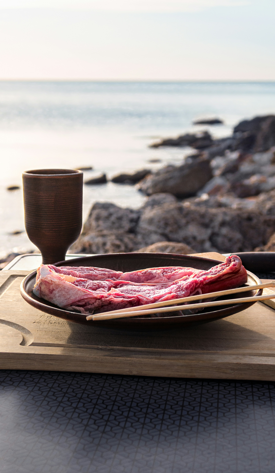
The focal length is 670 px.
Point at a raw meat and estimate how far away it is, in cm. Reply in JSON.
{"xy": [130, 289], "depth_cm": 69.4}
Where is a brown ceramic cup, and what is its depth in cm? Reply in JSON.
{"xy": [52, 210], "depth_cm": 83.0}
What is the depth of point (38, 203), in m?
0.830
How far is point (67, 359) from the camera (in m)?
0.632
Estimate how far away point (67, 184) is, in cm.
82.7
